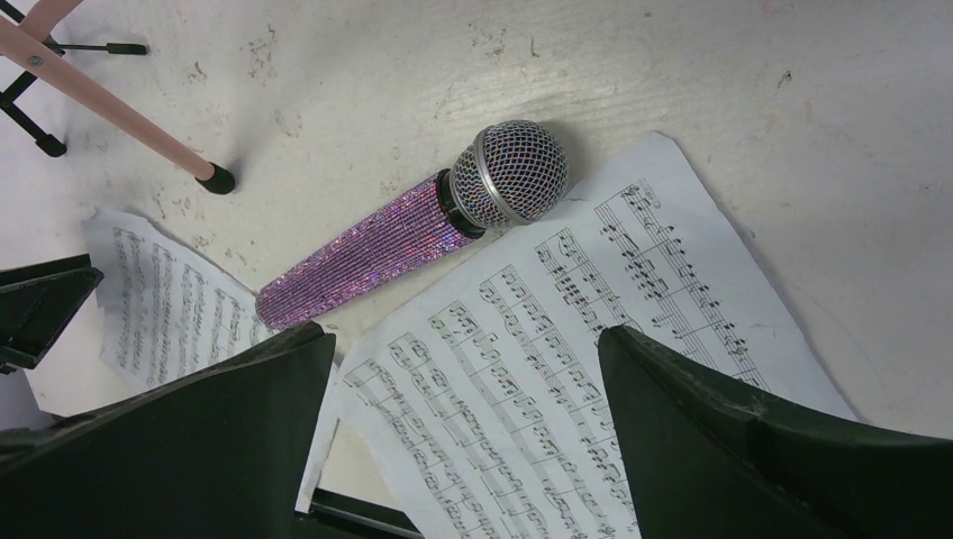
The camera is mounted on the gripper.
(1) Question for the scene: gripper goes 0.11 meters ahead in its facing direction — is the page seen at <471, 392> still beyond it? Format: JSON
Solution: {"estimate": false}
